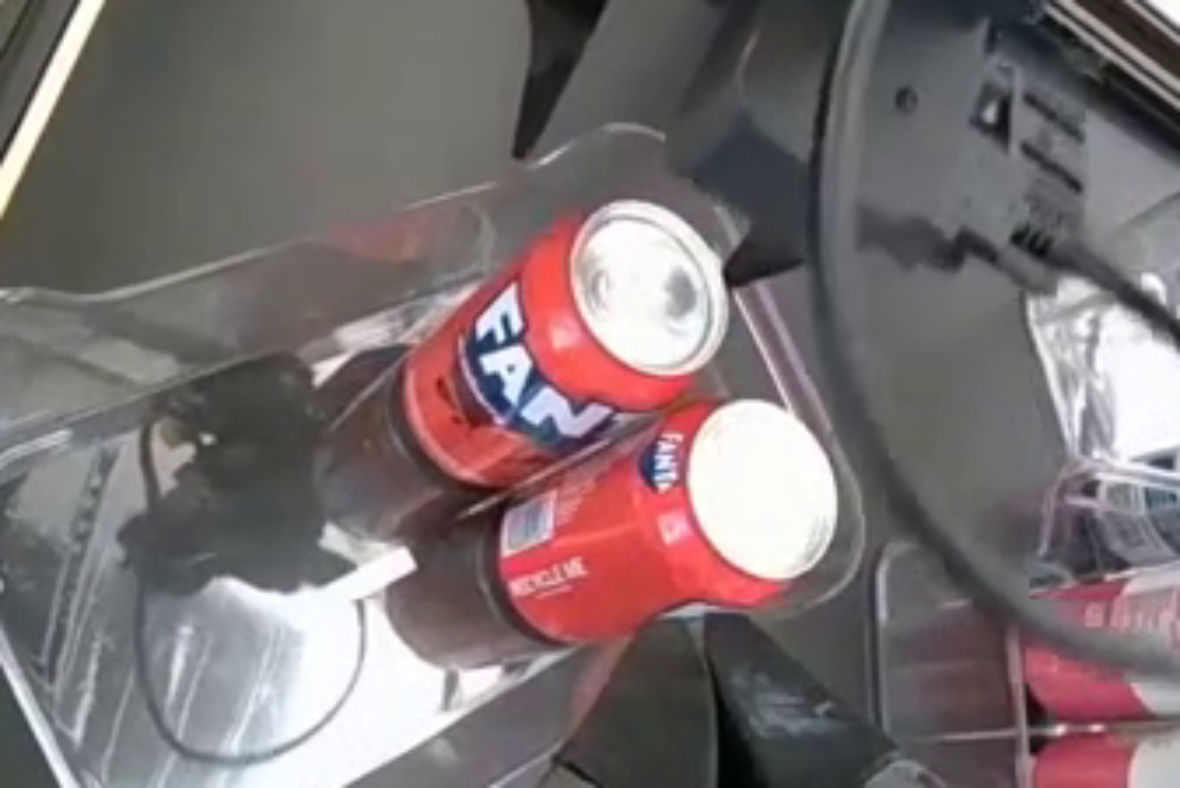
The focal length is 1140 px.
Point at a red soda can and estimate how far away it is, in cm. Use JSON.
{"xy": [572, 348], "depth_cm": 32.2}
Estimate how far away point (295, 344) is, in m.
0.408
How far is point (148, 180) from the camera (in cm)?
39.5
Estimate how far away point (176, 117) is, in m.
0.406
